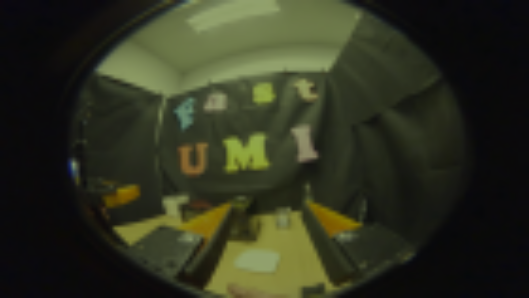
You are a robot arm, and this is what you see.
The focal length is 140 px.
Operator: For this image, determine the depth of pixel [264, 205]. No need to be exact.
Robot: Roughly 92 cm.
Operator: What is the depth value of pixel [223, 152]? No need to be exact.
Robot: Somewhere near 105 cm.
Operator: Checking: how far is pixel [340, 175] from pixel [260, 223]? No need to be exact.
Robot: roughly 68 cm
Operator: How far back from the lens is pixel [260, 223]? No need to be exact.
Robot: I'd estimate 65 cm.
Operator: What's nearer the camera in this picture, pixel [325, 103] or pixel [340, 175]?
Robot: Going with pixel [340, 175].
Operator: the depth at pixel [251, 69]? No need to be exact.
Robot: Roughly 135 cm from the viewpoint.
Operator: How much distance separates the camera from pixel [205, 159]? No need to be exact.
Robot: 104 cm from the camera.
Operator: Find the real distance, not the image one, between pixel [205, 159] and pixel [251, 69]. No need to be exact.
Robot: approx 132 cm
